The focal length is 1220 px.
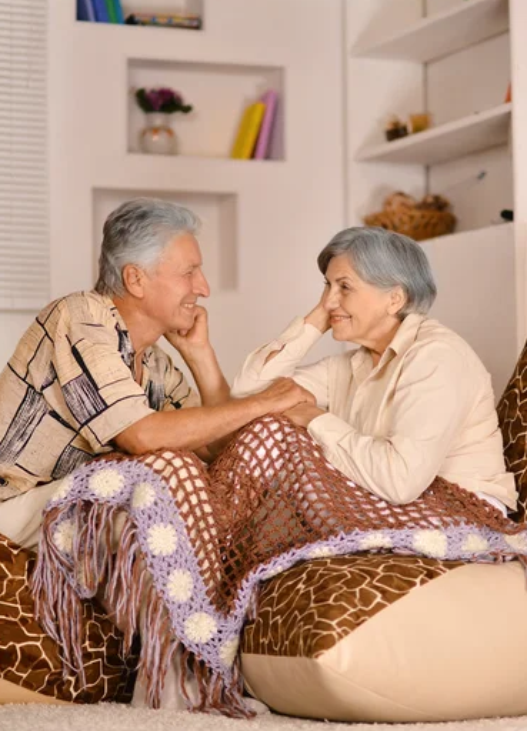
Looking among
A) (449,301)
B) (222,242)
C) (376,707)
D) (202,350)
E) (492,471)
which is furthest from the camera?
(222,242)

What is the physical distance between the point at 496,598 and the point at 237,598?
18.9 inches

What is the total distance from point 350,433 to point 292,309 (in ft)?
7.80

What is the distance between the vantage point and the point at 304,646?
206 centimetres

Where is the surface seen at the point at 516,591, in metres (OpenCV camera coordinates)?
(0.46, 0.41, 2.23)

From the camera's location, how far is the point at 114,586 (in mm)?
2373

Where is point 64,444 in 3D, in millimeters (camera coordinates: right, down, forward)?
(-437, 174, 2683)

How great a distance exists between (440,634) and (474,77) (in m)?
2.97

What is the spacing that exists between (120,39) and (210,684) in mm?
3030

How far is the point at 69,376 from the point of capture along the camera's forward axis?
2.56 m

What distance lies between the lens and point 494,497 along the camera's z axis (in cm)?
253

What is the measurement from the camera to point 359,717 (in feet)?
6.90

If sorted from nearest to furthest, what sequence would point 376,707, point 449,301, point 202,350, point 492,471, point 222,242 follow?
point 376,707, point 492,471, point 202,350, point 449,301, point 222,242

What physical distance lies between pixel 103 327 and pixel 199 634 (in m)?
0.73

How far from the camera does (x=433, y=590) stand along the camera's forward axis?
214 cm

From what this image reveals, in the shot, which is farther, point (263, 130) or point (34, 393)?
point (263, 130)

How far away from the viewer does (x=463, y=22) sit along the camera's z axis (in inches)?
170

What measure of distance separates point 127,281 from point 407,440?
0.80 m

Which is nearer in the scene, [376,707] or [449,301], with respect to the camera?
[376,707]

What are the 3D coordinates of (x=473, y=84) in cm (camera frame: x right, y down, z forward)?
(80, -107, 460)

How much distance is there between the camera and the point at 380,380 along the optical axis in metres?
2.68

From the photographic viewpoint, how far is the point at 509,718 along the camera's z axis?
2.16 meters

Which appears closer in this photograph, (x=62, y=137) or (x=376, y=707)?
(x=376, y=707)
